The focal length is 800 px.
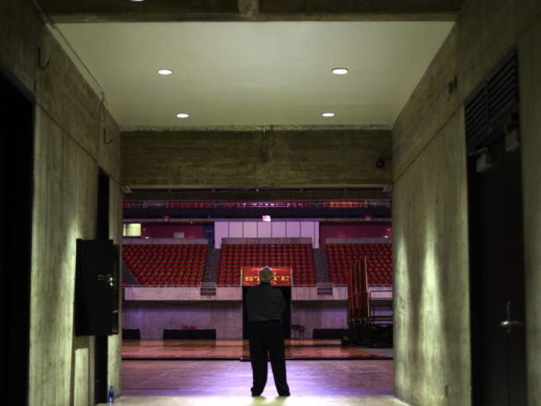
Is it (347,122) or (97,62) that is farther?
(347,122)

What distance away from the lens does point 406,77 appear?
784cm

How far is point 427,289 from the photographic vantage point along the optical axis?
725 centimetres

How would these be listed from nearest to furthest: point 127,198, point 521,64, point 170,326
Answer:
point 521,64 < point 127,198 < point 170,326

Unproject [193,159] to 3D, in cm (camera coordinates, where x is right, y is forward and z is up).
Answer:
(-94, 971, 53)

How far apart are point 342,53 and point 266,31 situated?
2.94 feet

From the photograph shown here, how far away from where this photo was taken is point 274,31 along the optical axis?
665cm

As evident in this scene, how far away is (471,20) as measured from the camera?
5563 mm

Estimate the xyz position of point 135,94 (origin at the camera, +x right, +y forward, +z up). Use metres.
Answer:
(-1.43, 8.45, 1.15)

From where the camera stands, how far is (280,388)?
9036 mm

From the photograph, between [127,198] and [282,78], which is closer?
[282,78]

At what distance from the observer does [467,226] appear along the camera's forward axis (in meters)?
5.71

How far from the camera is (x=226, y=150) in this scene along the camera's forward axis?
32.0 ft

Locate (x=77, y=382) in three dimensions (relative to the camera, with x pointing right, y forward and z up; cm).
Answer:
(-175, 721, -163)

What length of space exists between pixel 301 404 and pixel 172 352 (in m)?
11.5

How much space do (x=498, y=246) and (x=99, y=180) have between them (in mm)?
4975

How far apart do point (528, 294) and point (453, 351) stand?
2001mm

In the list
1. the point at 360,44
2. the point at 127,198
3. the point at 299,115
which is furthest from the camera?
the point at 127,198

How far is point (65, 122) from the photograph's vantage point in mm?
6724

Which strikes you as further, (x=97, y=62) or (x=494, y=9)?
(x=97, y=62)

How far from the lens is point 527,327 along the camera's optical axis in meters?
4.29

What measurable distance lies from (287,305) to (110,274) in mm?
21084

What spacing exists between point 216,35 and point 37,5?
63.6 inches
